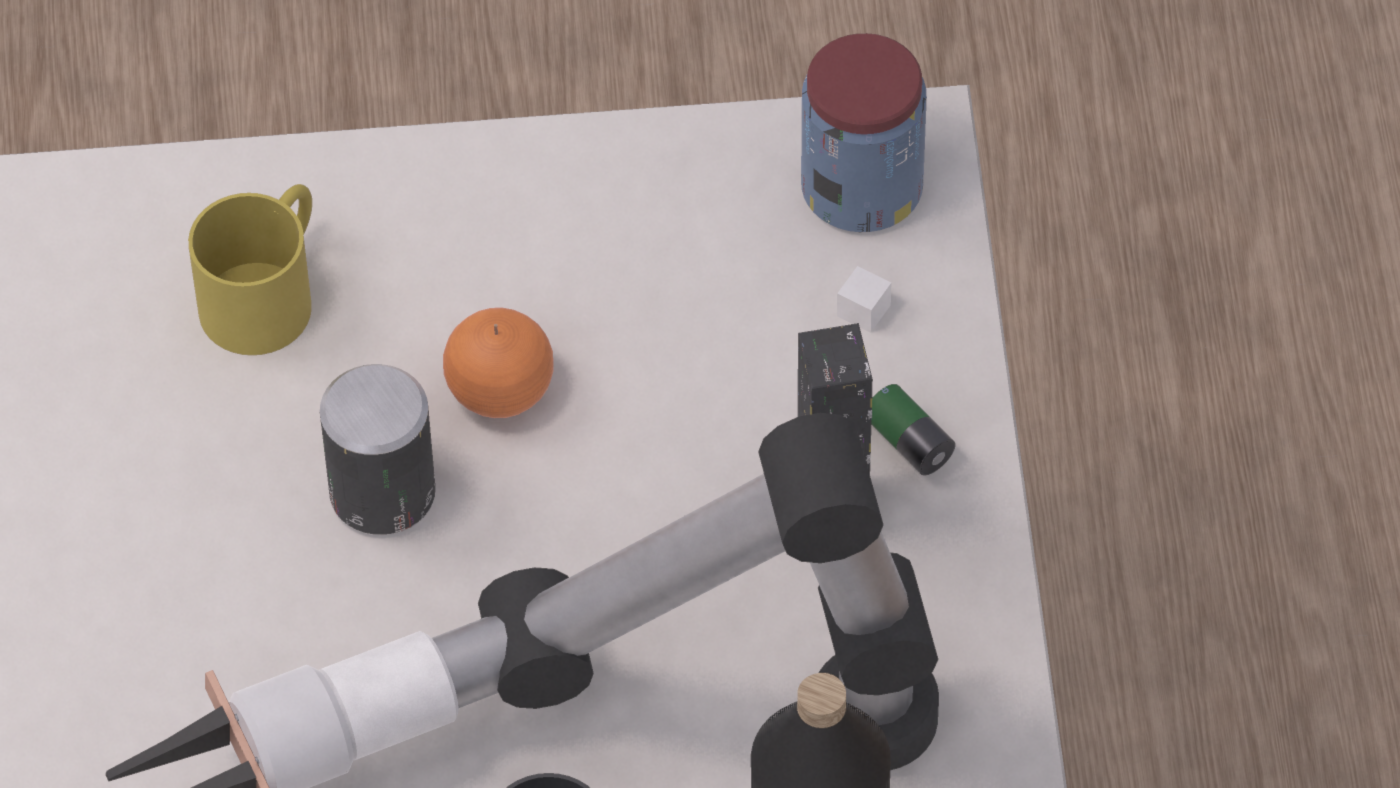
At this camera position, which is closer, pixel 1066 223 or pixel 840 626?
pixel 840 626

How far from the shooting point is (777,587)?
384.3 cm

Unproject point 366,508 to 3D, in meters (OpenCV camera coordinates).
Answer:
(-0.229, 0.079, 3.838)

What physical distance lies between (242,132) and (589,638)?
142.9 cm

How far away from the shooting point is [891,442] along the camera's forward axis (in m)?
3.89

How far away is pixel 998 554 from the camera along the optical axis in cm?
385.6

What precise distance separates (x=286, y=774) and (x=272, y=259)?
1.574ft

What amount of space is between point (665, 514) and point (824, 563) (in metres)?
0.33

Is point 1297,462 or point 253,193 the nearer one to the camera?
point 253,193

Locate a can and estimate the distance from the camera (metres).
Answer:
[378, 449], 3.780 metres

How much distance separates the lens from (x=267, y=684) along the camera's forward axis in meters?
3.68

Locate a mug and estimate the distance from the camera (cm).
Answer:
(252,270), 399.3 cm

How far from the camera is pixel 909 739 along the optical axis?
3735mm

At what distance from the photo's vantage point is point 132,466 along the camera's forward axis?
12.809 ft

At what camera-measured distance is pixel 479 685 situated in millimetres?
3709

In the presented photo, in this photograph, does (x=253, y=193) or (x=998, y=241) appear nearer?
(x=253, y=193)

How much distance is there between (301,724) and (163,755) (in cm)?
9.5

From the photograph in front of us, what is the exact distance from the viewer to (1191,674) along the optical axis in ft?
15.36

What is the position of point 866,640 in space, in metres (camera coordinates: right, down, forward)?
(0.109, 0.161, 3.639)
